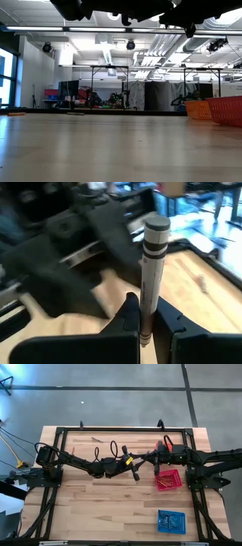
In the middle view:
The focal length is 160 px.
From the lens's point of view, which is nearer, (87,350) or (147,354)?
(87,350)

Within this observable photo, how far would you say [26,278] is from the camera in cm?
10.9

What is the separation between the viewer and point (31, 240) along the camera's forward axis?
0.365ft

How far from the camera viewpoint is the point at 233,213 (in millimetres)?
2916

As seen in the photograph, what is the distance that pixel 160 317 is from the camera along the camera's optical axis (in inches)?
2.83

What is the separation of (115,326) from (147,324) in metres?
0.030

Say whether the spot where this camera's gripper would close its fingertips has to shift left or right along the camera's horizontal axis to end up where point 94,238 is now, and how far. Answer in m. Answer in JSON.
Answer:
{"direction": "left", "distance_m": 0.041}

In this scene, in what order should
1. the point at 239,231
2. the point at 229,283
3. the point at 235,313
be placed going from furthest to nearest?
the point at 239,231 > the point at 229,283 > the point at 235,313

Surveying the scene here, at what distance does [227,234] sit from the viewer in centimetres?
266.2

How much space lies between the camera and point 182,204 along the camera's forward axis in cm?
339.9

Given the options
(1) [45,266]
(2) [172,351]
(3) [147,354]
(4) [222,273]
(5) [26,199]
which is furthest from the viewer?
(4) [222,273]

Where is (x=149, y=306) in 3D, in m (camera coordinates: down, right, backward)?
(0.016, 0.014, -0.079)

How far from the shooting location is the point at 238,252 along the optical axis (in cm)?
218.4

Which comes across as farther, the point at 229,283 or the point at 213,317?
the point at 229,283

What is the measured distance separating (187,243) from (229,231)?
2736 millimetres

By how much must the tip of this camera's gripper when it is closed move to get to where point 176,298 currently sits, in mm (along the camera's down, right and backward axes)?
(56, 140, -348)

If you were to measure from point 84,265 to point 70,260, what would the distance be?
0.052 ft

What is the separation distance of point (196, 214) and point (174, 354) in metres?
3.985

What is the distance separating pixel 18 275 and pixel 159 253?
0.095 meters

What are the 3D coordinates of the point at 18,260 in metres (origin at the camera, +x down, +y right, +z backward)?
(-0.008, -0.064, -0.106)

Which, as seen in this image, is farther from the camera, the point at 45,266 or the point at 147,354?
the point at 147,354

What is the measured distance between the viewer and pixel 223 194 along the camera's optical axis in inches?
110.55

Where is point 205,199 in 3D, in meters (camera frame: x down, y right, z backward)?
(-1.514, 1.751, -3.216)

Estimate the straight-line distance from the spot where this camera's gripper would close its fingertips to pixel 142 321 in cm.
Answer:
4.2

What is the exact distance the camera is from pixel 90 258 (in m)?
0.143

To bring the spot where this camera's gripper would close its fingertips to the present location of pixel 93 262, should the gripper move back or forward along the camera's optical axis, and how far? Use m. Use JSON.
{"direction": "forward", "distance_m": 0.043}

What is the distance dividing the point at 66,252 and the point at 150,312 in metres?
0.088
